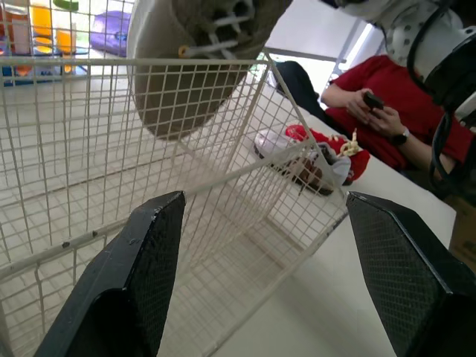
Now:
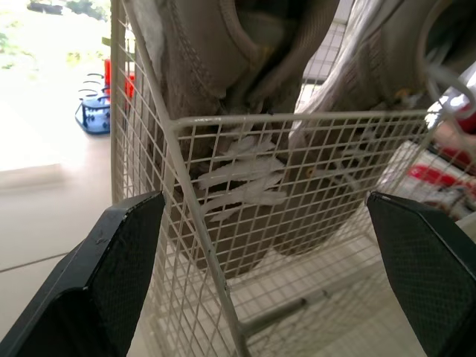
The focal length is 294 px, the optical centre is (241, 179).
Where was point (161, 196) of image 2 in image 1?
on the gripper
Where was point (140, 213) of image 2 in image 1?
on the gripper
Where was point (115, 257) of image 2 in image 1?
on the gripper
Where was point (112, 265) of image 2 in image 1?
on the gripper
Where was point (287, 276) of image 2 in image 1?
hidden
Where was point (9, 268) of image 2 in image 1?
out of view
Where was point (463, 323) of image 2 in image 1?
on the gripper
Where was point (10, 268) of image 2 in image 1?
out of view
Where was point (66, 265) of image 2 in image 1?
on the gripper
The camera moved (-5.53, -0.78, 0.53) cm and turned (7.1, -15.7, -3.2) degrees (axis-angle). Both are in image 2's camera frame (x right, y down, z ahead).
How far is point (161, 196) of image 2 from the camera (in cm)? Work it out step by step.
In image 1: it moves with the camera, so can't triangulate
Depth by eye ≈ 9.7 cm
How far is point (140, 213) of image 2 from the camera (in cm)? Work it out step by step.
In image 1: it moves with the camera, so can't triangulate
Depth by eye ≈ 7.8 cm
